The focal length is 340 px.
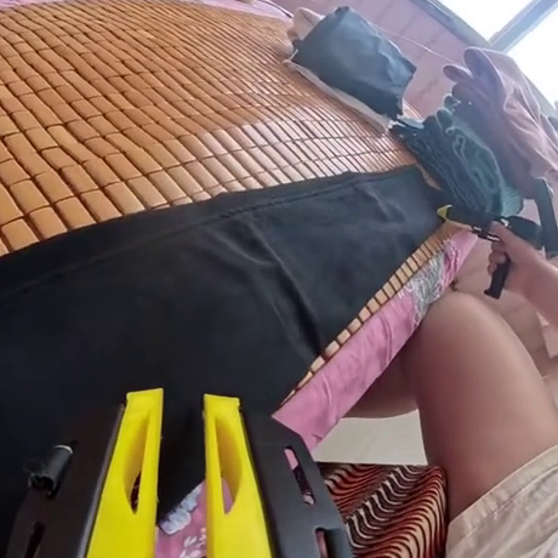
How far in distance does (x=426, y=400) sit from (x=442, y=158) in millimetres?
565

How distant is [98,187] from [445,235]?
617 millimetres

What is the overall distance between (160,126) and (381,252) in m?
0.319

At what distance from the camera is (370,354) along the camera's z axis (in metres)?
0.384

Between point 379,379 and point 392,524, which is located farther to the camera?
point 379,379

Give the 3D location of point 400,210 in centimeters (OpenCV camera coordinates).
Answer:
(20.6, -12.2, 58.2)

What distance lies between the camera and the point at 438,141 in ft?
2.505

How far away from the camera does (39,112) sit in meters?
0.328

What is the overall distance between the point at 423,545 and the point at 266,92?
0.707 m

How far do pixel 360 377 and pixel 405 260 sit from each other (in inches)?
8.68

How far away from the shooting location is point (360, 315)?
1.248ft

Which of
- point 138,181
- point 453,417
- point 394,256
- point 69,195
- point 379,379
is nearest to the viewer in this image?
point 69,195

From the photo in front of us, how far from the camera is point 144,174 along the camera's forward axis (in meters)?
0.340

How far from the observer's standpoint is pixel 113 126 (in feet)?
1.202

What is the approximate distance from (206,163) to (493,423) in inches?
18.07

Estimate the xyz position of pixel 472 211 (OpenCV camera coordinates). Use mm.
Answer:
(450, -180, 764)

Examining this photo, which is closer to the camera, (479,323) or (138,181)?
(138,181)

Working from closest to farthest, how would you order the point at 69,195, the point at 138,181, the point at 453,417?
the point at 69,195 → the point at 138,181 → the point at 453,417

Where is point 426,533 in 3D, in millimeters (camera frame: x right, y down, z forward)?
(181, 253, 292)

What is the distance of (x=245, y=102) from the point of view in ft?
1.756

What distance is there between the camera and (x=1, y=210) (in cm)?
23.3

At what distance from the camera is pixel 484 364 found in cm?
43.3

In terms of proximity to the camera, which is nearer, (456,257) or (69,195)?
(69,195)
